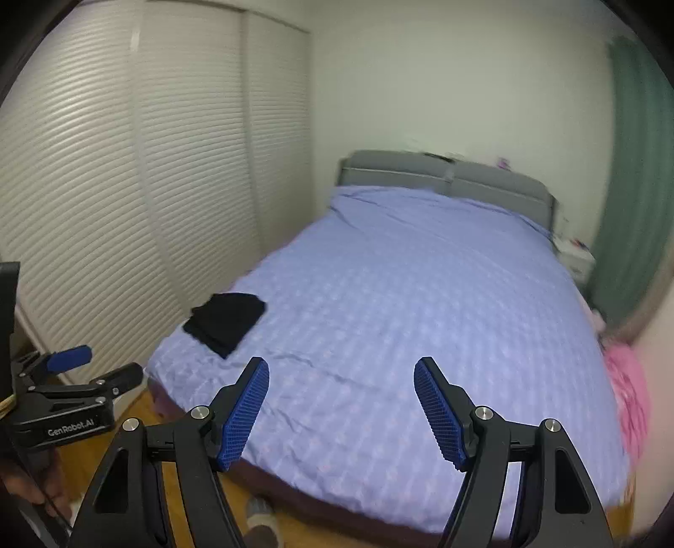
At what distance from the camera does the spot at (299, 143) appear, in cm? 225 cm
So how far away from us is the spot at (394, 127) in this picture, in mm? 2008 mm
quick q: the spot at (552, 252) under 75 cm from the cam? no
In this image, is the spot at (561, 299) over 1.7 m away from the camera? no
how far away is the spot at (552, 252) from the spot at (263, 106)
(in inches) 95 in
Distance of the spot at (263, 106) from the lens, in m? 1.66 m
